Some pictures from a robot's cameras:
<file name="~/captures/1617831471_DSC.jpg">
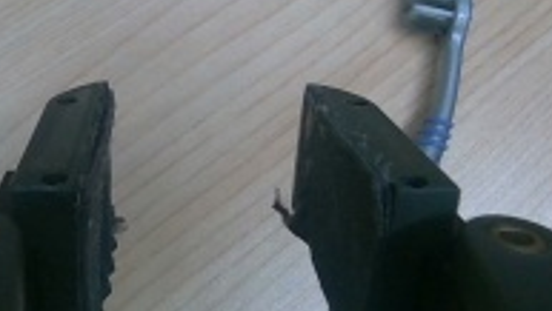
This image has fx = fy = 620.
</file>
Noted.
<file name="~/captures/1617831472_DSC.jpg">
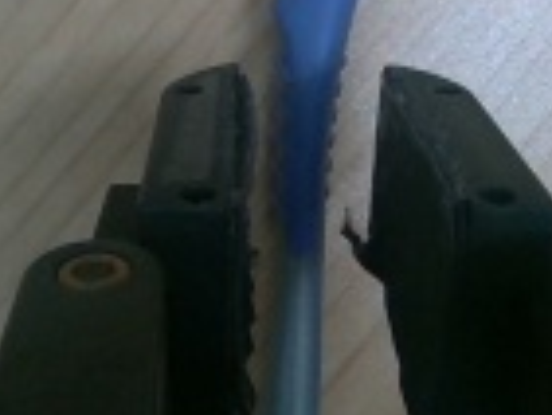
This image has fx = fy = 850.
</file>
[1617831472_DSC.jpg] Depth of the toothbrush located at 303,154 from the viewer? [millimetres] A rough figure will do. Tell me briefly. Along the camera's viewing axis, the toothbrush located at 303,154 is 102mm out.
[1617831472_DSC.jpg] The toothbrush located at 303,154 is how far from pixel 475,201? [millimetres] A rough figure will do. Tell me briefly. The vector from pixel 475,201 to the toothbrush located at 303,154 has a length of 31mm.
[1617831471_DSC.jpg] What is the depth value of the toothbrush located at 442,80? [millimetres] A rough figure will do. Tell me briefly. The distance from the camera to the toothbrush located at 442,80 is 189mm.
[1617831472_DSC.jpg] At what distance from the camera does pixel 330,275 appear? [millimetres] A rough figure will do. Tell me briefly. Pixel 330,275 appears at a camera distance of 130mm.
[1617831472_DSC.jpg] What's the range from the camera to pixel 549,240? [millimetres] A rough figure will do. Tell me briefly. The camera sees pixel 549,240 at a depth of 75mm.
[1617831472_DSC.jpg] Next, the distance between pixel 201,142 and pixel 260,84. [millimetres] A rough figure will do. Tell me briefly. The Euclidean distance from pixel 201,142 to pixel 260,84 measures 40mm.
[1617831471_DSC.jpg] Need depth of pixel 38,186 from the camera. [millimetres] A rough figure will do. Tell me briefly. The depth of pixel 38,186 is 72mm.
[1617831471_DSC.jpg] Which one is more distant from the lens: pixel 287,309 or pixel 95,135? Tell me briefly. Of the two, pixel 287,309 and pixel 95,135, the farther is pixel 287,309.
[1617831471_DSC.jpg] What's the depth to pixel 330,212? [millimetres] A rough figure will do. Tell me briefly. Measured from the camera, pixel 330,212 is 96mm away.
